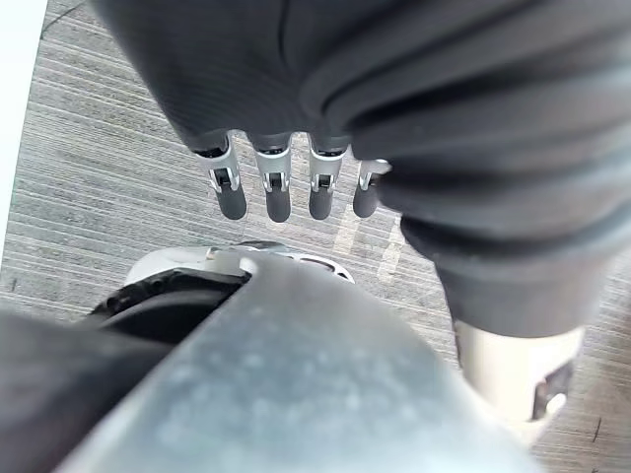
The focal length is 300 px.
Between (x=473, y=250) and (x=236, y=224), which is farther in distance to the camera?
(x=236, y=224)

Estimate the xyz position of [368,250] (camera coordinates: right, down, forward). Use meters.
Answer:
(0.107, 0.016, 0.726)

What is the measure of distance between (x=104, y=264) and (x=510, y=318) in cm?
77.5

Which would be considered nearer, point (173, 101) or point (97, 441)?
point (97, 441)

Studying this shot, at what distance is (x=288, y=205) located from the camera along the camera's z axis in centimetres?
20.2

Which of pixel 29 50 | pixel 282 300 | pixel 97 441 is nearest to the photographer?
pixel 97 441

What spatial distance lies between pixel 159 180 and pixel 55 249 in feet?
0.836

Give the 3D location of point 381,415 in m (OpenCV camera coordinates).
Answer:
(0.010, 0.031, 0.054)

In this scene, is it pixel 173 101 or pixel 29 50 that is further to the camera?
pixel 29 50

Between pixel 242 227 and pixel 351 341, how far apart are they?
65.0 centimetres

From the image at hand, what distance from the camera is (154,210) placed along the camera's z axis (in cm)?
65.0

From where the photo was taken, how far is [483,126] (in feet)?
0.165

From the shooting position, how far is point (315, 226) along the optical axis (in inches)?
27.35

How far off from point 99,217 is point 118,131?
7.21 inches

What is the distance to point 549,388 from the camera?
8.6 cm

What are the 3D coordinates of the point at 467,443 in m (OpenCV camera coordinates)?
(0.024, 0.033, 0.049)

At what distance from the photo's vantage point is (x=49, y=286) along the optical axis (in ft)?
2.067

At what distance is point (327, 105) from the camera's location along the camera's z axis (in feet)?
0.218

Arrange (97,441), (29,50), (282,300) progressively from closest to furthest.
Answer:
(97,441), (282,300), (29,50)

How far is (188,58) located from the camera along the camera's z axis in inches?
2.51

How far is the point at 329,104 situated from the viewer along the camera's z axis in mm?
66

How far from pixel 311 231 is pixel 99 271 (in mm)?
467

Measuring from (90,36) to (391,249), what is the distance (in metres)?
0.774
